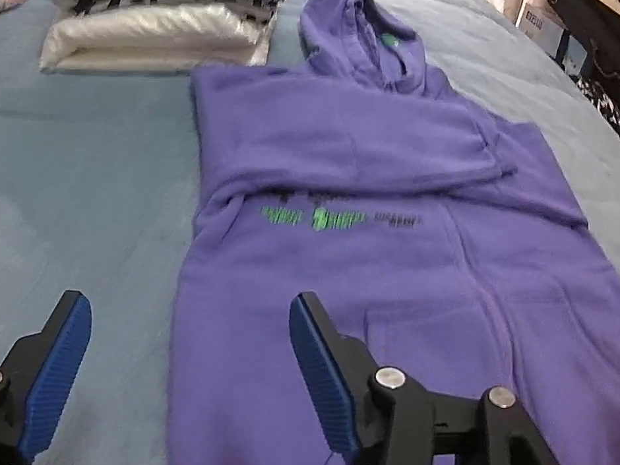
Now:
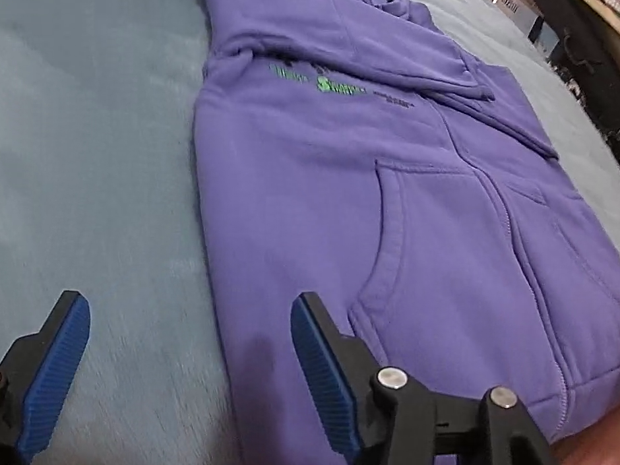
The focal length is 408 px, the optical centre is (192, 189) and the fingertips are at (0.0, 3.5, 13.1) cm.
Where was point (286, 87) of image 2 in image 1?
[278, 235]
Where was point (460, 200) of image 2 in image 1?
[457, 343]
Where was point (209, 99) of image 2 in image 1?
[192, 273]
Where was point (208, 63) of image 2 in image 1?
[196, 218]
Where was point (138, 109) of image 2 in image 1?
[125, 286]
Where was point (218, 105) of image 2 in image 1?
[201, 279]
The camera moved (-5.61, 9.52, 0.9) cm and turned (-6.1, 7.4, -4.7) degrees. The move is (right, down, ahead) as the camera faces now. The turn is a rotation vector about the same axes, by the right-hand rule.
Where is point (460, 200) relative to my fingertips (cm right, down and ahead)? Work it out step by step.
Same point in image 1: (457, 343)
Lens distortion: too large to triangulate
Estimated depth ~ 27.9 cm
Right of the camera ~ 21.8 cm
Down from the camera ~ 0.9 cm
From the fingertips = (right, down, depth) - fingertips = (21.8, 0.9, 27.9) - (0.0, 3.5, 13.1) = (21.8, -2.6, 14.8) cm
Would the fingertips close on that exact spot? no
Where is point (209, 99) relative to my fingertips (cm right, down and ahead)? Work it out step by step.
Same point in image 1: (192, 273)
Lens distortion: small
Corrected for the turn = (192, 273) rotated by (6.1, -7.4, 4.7) degrees = (134, 227)
Parallax in y = 227 - 99 = 128 px
Pixels from centre = 227 - 189 = 38 px
Depth = (focal length * move down - pixels from centre * move ahead) / parallax = (408 * 9.52 - 38 * 0.9) / 128 = (3884.16 - 34.2) / 128 = 3849.96 / 128 = 30.1 cm
Right of the camera = (x - centre x) * depth / focal length = (209 - 192) * 30.1 / 408 = 1.3 cm
Down from the camera = (y - centre y) * depth / focal length = (99 - 189) * 30.1 / 408 = -6.6 cm
From the fingertips = (right, down, depth) - fingertips = (1.3, -6.6, 30.1) - (0.0, 3.5, 13.1) = (1.3, -10.1, 17.0) cm
Would the fingertips close on that exact spot? no
